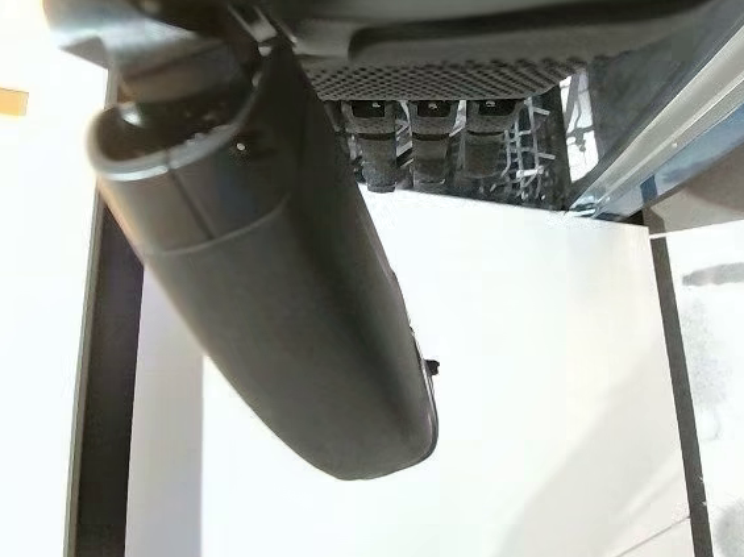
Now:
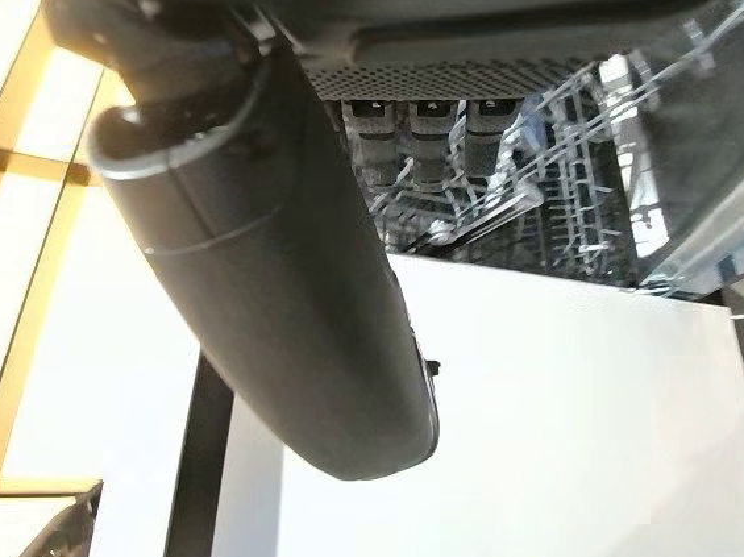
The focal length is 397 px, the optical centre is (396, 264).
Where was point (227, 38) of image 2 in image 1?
on the gripper
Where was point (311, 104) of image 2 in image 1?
on the gripper
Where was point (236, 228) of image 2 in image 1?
on the gripper
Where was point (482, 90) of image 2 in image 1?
on the gripper
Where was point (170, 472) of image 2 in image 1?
[66, 418]
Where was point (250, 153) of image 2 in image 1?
on the gripper
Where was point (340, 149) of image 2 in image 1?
on the gripper
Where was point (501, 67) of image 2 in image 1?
on the gripper
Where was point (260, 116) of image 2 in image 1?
on the gripper
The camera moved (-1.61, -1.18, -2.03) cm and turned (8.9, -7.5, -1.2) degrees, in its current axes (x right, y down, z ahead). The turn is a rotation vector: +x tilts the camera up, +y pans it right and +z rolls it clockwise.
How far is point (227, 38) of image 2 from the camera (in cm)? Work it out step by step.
Match in image 1: it moves with the camera, so can't triangulate
Depth by eye ≈ 4.9 cm
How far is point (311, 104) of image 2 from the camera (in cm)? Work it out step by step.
Match in image 1: it moves with the camera, so can't triangulate
Depth by eye ≈ 5.6 cm
